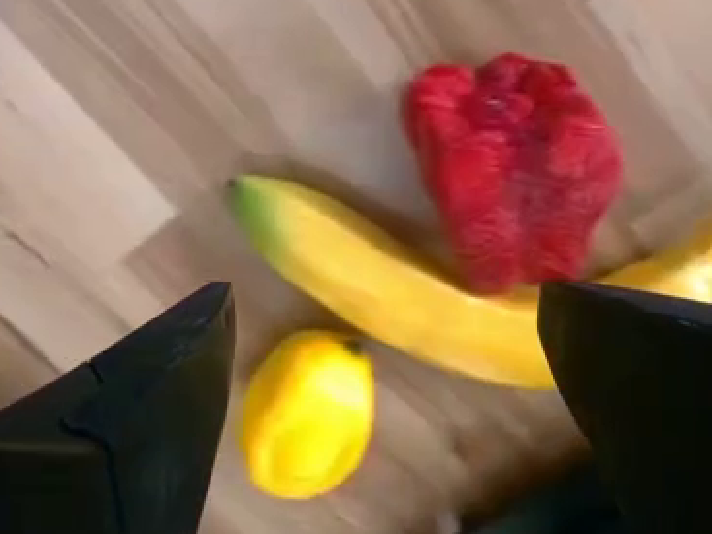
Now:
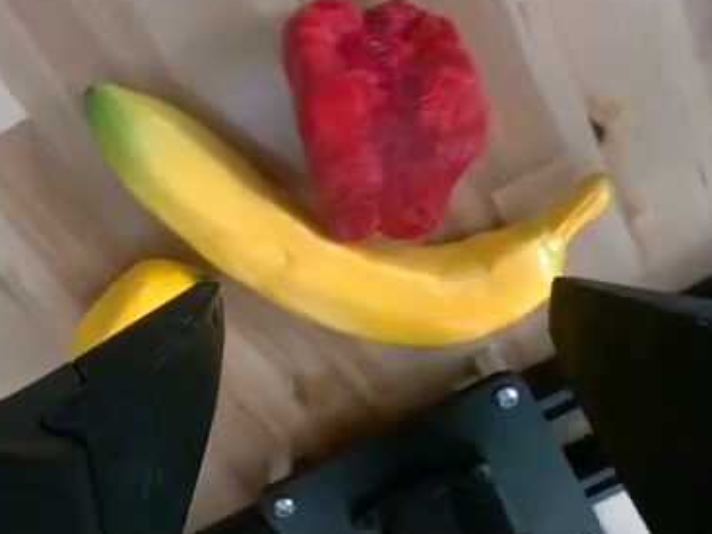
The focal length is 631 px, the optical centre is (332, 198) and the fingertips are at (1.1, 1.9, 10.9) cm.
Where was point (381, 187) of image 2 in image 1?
[518, 239]
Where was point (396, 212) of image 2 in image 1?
[536, 260]
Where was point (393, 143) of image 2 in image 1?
[526, 196]
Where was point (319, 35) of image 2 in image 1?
[438, 103]
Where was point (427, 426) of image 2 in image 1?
[591, 474]
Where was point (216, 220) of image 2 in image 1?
[358, 288]
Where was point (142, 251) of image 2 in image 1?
[293, 323]
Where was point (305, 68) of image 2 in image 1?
[431, 137]
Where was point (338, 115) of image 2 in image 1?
[469, 177]
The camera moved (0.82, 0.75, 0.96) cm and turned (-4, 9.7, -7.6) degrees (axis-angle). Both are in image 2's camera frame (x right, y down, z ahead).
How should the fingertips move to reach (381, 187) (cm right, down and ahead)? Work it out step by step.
Same point in image 1: (518, 239)
Lens distortion: small
Without the rotation = (518, 239) rotated by (4, -9.7, 7.6) degrees = (402, 211)
Shift in y = 211 - 187 = 24 px
Pixels from centre = 211 - 198 = 13 px
Depth = (focal length * move down - pixels from centre * move ahead) / shift = (631 * 0.75 - 13 * 0.96) / 24 = (473.25 - 12.48) / 24 = 460.77 / 24 = 19.2 cm
Right of the camera = (x - centre x) * depth / focal length = (381 - 332) * 19.2 / 631 = 1.5 cm
Down from the camera = (y - centre y) * depth / focal length = (187 - 198) * 19.2 / 631 = -0.3 cm
From the fingertips = (right, down, depth) - fingertips = (1.5, -0.3, 19.2) - (1.1, 1.9, 10.9) = (0.4, -2.2, 8.3) cm
Would the fingertips close on that exact spot? no
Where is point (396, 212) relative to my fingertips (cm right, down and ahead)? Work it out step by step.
Same point in image 1: (536, 260)
Lens distortion: small
Without the rotation = (536, 260) rotated by (4, -9.7, 7.6) degrees = (416, 233)
Shift in y = 233 - 212 = 21 px
Pixels from centre = 233 - 198 = 35 px
Depth = (focal length * move down - pixels from centre * move ahead) / shift = (631 * 0.75 - 35 * 0.96) / 21 = (473.25 - 33.6) / 21 = 439.65 / 21 = 20.9 cm
Right of the camera = (x - centre x) * depth / focal length = (396 - 332) * 20.9 / 631 = 2.1 cm
Down from the camera = (y - centre y) * depth / focal length = (212 - 198) * 20.9 / 631 = 0.5 cm
From the fingertips = (right, down, depth) - fingertips = (2.1, 0.5, 20.9) - (1.1, 1.9, 10.9) = (1.0, -1.4, 10.0) cm
Would the fingertips close on that exact spot? no
